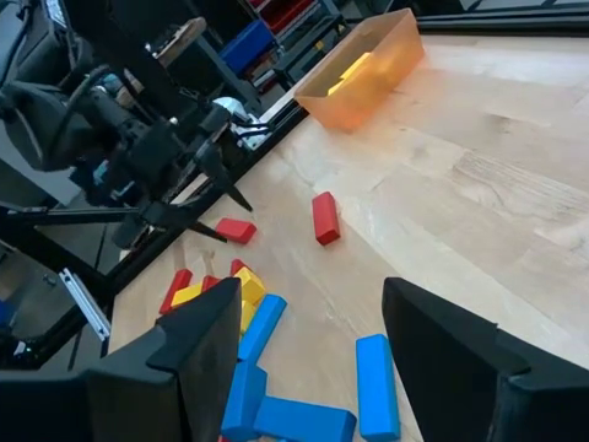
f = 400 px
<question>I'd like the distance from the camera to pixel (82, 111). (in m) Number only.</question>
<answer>0.360</answer>
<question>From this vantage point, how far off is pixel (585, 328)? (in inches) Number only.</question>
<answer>9.8</answer>
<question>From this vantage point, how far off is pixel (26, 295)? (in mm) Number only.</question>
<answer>3803</answer>
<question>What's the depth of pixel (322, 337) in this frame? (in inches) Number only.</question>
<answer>14.7</answer>
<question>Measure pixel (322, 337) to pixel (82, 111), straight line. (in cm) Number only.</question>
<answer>30.9</answer>
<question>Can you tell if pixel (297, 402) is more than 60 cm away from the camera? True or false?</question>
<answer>false</answer>
